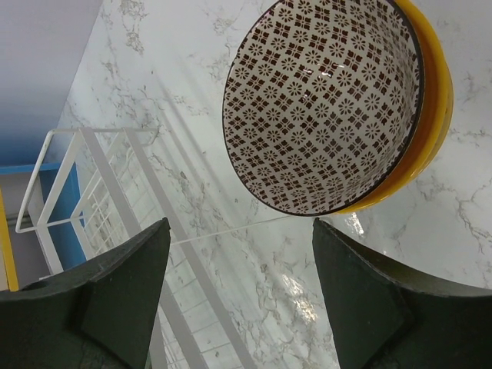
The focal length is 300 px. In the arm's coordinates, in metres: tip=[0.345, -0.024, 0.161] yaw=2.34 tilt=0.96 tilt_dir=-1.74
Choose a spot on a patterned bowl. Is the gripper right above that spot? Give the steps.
Patterned bowl: at (324, 94)
Where the gripper would land: (351, 190)
Offset right in the picture ≈ 0.004 m
Offset up in the picture ≈ 0.073 m
Picture right, in the arm's axes = (cos(yaw), sin(yaw)) = (cos(2.34), sin(2.34)) = (-0.696, 0.718)
Picture up, in the arm's axes = (-sin(yaw), cos(yaw)) = (-0.718, -0.696)
Move = offset right * picture right + offset up * picture up = 0.004 * (-0.696, 0.718) + 0.073 * (-0.718, -0.696) = (-0.055, -0.048) m
Goal = tip + move = (0.345, -0.024) + (-0.055, -0.048) = (0.290, -0.072) m
Distance to move = sqrt((-0.055)^2 + (-0.048)^2) = 0.073 m
Lined up (within 0.02 m)? 0.073 >= 0.02, so no
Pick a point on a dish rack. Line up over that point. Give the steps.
Dish rack: at (124, 197)
Where the gripper would land: (351, 190)
Offset right in the picture ≈ -0.209 m
Offset up in the picture ≈ -0.016 m
Picture right, in the arm's axes = (cos(yaw), sin(yaw)) = (cos(2.34), sin(2.34)) = (-0.696, 0.718)
Picture up, in the arm's axes = (-sin(yaw), cos(yaw)) = (-0.718, -0.696)
Move = offset right * picture right + offset up * picture up = -0.209 * (-0.696, 0.718) + (-0.016) * (-0.718, -0.696) = (0.157, -0.139) m
Goal = tip + move = (0.345, -0.024) + (0.157, -0.139) = (0.502, -0.163) m
Distance to move = sqrt(0.157^2 + (-0.139)^2) = 0.210 m
Lined up before the move (within 0.02 m)? 0.210 >= 0.02, so no
